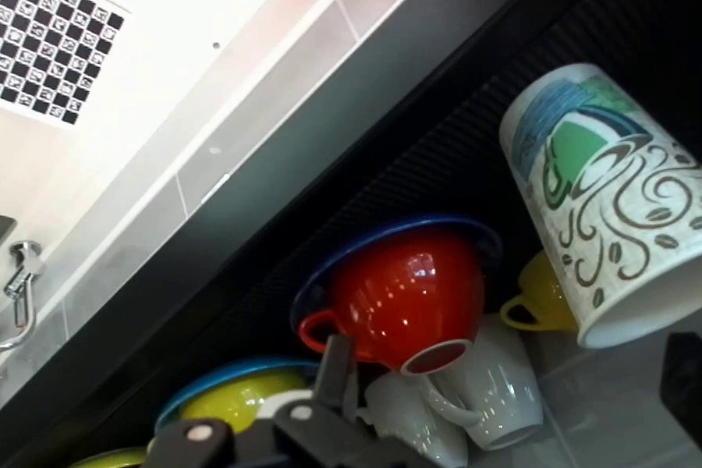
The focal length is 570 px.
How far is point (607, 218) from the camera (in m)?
0.22
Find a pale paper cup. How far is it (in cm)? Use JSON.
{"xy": [627, 203], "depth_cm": 21.8}
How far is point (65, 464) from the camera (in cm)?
41.7
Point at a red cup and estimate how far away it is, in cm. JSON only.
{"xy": [408, 296], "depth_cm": 31.0}
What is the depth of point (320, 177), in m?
0.27
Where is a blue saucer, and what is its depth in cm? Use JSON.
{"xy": [317, 279], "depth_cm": 30.8}
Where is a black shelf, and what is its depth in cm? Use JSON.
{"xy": [439, 148], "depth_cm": 27.9}
